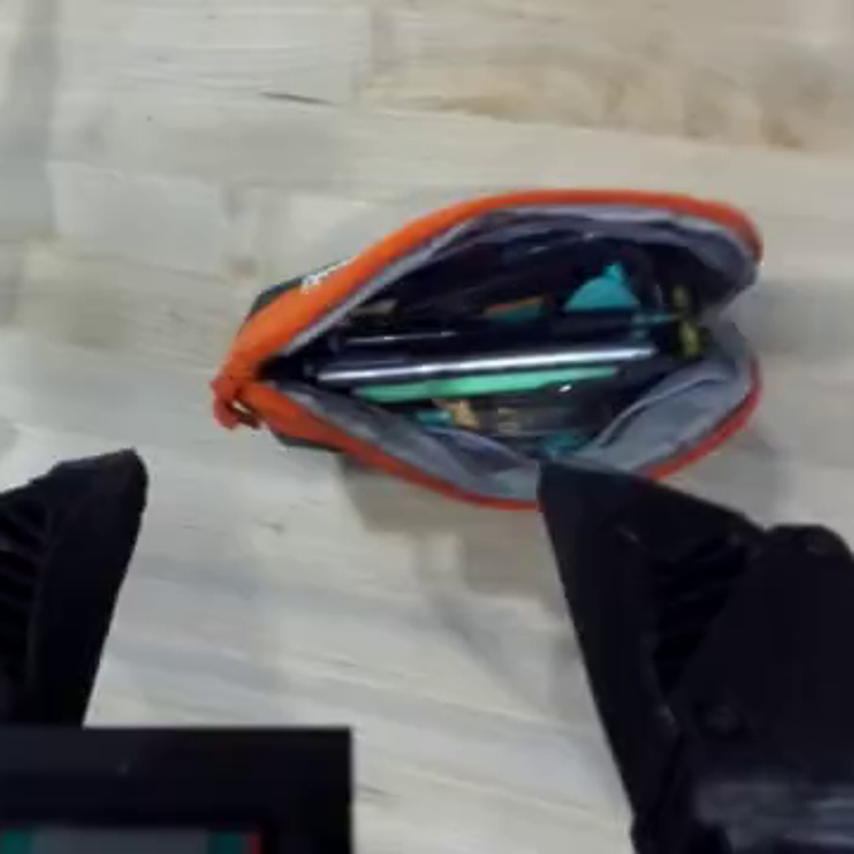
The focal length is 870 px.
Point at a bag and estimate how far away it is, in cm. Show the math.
Pixel: (283, 335)
Edge pixels: (225, 354), (747, 345)
Size in pixels = √((747 − 225)² + (354 − 345)²) = 522 px
True size ≈ 21.6 cm
Depth = focal length × true size / size in pixels = 870 × 21.6 / 522 = 36.0 cm
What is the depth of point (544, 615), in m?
0.415
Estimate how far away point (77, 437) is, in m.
0.455
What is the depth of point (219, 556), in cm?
44.4
